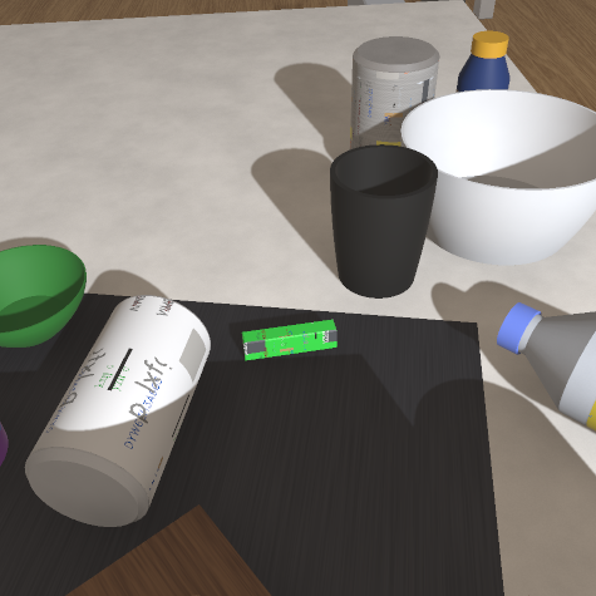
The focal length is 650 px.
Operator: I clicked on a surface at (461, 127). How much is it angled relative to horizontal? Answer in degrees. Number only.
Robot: 78
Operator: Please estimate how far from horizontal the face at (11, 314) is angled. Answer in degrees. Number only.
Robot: 0
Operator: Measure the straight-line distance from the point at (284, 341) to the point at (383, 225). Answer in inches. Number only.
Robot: 4.0
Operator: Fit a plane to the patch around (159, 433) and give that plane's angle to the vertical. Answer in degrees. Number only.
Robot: 20
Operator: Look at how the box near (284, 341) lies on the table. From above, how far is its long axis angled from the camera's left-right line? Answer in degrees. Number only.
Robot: 10
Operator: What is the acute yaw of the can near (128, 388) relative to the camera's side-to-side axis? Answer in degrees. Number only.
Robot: 80
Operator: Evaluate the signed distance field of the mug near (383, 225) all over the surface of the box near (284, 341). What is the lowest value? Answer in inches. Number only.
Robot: 1.8
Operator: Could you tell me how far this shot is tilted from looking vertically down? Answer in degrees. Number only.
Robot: 49
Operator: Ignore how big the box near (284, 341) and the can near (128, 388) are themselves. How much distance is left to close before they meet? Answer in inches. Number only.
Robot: 1.0
